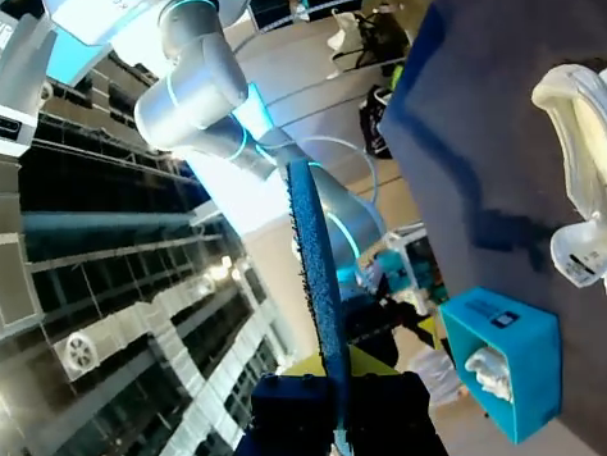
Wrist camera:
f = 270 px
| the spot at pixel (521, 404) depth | 31.3cm. |
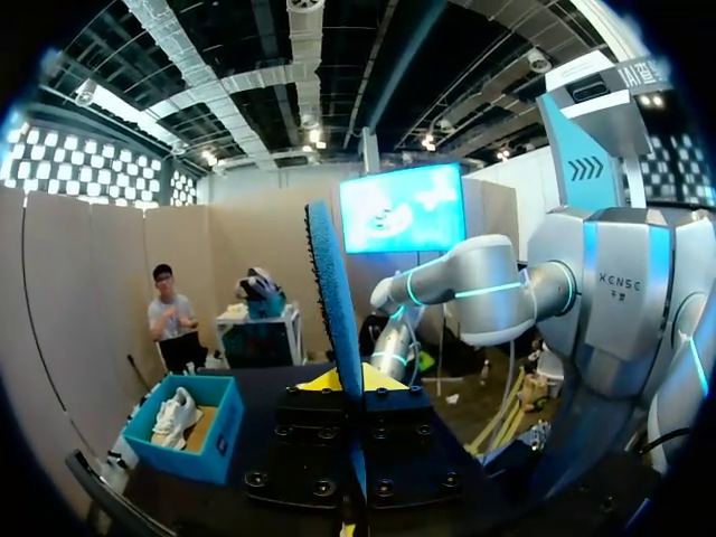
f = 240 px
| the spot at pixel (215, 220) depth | 232.9cm. |
